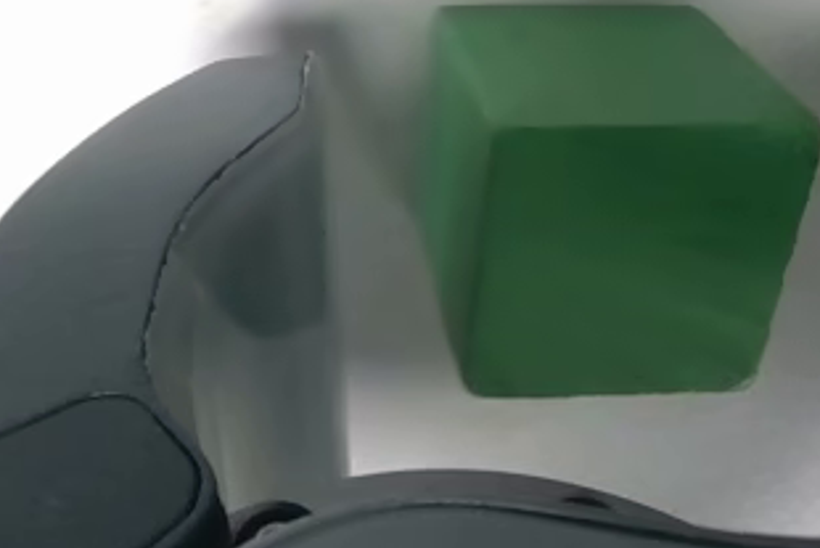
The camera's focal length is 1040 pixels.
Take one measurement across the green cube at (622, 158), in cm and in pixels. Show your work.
Actual size ~ 5.4 cm
Edge pixels: (622, 6), (622, 393)
Size in the image = 393 - 6 = 387 px
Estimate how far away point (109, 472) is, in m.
0.070
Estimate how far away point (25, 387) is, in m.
0.077
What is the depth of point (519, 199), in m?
0.120
